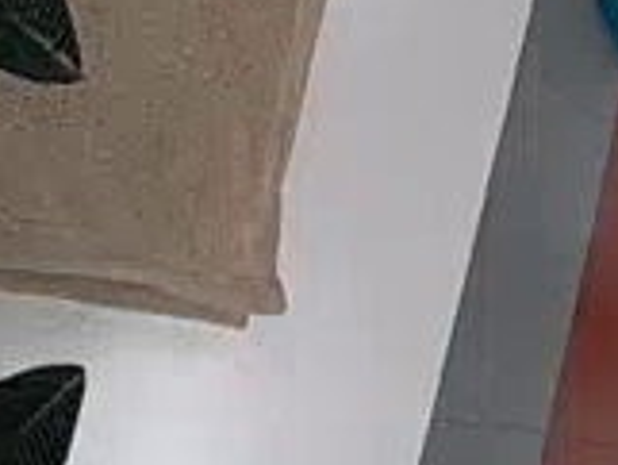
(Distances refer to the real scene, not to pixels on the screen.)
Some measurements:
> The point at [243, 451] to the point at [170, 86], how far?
15.9 cm
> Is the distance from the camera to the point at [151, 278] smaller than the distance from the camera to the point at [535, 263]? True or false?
true
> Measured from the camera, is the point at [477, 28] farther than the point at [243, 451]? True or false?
true
